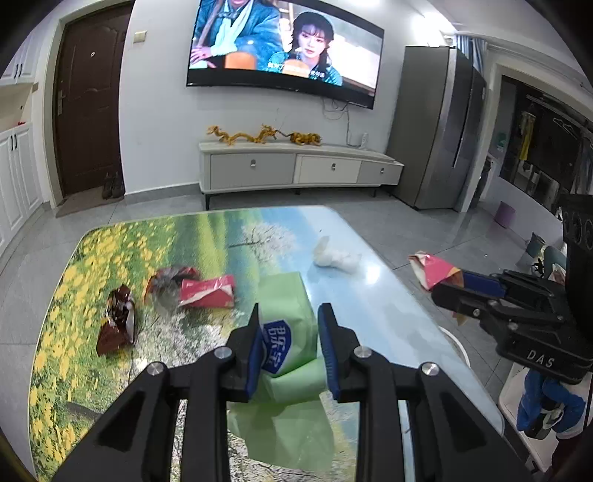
Q: The brown wrapper located at 116,322 is how far from the camera? Give it in m. Number only.
A: 0.19
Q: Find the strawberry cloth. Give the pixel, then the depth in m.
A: not in the image
Q: Where in the image do you see a white tissue wad, and how far from the camera (in m)?
A: 335,256, 0.35 metres
Q: Locate a light green plastic wrapper and estimate the distance from the camera (m).
A: 287,319, 0.10 metres
Q: Pick the farther one: the red packet located at 207,293 or pixel 241,271.
A: pixel 241,271
